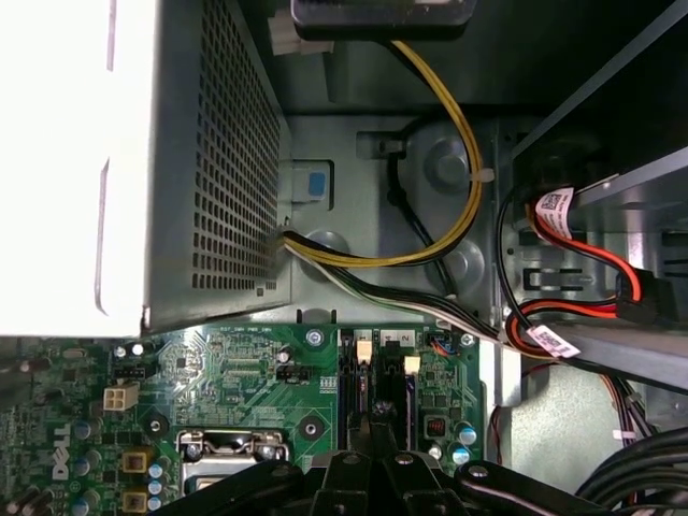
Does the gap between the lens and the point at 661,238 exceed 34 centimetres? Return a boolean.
false

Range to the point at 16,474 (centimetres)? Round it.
21 centimetres

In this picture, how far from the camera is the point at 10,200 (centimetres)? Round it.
7 centimetres

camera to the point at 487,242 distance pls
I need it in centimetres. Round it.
22 centimetres

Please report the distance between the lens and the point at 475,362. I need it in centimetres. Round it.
20 centimetres

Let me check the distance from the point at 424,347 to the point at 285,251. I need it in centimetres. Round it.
8 centimetres

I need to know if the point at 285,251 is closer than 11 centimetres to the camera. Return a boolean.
false

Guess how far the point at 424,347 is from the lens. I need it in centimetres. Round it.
21 centimetres

